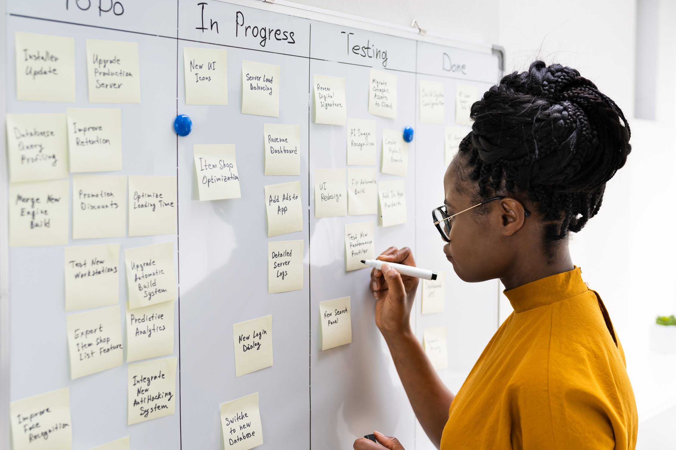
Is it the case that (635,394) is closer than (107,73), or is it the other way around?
(107,73)

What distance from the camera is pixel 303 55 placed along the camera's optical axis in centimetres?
105

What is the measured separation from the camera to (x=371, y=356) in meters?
1.25

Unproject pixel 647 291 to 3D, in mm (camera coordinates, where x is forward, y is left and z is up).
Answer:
(2346, -1366, -295)

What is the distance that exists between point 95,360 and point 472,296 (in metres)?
1.00

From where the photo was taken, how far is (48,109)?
757 millimetres

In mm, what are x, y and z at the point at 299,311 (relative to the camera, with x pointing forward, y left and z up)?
(1093, 81, -181)

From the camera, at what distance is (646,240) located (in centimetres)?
231

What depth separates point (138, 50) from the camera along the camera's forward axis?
0.84 m

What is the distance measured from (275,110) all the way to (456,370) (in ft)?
2.85

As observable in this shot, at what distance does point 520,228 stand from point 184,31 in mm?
670

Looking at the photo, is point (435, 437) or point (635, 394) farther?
point (635, 394)

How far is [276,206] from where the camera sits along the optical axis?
3.39 ft

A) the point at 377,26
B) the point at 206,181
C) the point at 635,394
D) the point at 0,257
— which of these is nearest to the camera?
the point at 0,257

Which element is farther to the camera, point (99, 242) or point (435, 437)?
point (435, 437)

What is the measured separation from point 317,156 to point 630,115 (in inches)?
65.3

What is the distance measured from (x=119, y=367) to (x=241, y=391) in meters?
0.25

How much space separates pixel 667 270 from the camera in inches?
97.9

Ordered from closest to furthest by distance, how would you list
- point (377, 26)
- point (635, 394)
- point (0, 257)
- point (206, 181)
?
point (0, 257)
point (206, 181)
point (377, 26)
point (635, 394)

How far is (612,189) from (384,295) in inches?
51.0

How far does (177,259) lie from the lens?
91 centimetres

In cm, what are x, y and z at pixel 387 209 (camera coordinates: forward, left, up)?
(124, -12, 4)

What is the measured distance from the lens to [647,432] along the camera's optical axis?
188 centimetres
